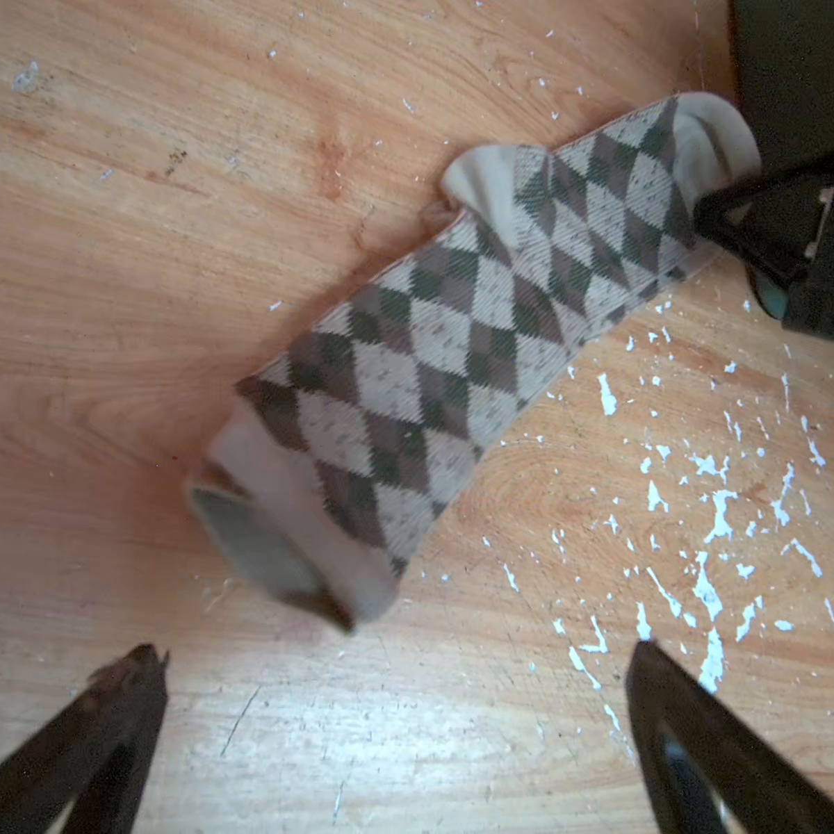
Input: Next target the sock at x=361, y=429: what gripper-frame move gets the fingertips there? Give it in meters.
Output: Left: 0.008 metres, up: 0.000 metres and forward: 0.091 metres.
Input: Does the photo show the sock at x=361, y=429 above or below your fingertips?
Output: Above.
